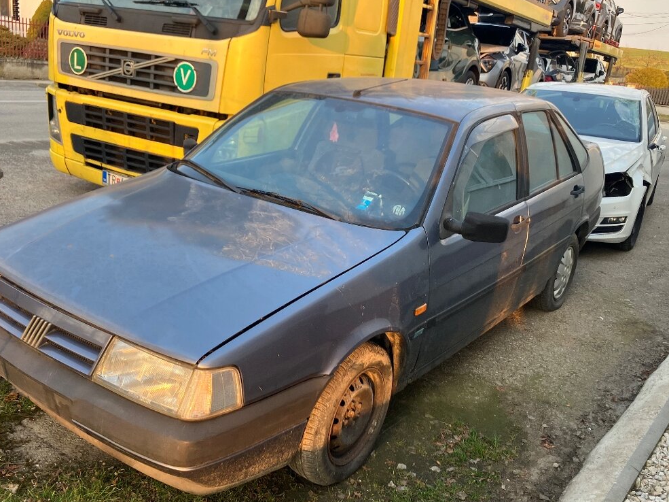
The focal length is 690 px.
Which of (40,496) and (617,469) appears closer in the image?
(40,496)

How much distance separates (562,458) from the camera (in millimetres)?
3667

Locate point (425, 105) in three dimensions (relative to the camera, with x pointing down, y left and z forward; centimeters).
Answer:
(-83, -52, 400)

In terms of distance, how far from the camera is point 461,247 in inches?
142

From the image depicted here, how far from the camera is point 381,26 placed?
6.84 metres

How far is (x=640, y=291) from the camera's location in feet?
21.0

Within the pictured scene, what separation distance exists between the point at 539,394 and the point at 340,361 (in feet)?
6.62

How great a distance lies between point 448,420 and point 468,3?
6.81 metres

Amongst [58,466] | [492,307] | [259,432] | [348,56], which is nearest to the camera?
[259,432]

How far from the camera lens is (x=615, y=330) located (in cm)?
545

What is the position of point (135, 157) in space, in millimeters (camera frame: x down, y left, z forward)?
(-805, 1716, 5957)

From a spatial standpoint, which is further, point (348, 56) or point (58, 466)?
point (348, 56)

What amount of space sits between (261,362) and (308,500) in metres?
0.89

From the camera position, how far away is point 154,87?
575cm

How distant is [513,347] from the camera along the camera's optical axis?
4955mm

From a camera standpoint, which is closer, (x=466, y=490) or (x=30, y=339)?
(x=30, y=339)

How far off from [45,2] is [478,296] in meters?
22.4

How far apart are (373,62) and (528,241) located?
315 cm

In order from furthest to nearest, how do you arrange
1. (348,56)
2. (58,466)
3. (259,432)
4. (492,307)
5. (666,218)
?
(666,218)
(348,56)
(492,307)
(58,466)
(259,432)

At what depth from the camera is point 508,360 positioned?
473 cm

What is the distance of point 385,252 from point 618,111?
6214 millimetres

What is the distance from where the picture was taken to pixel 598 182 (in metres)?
5.79

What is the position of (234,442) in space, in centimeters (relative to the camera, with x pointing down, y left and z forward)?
(68, 35, 244)
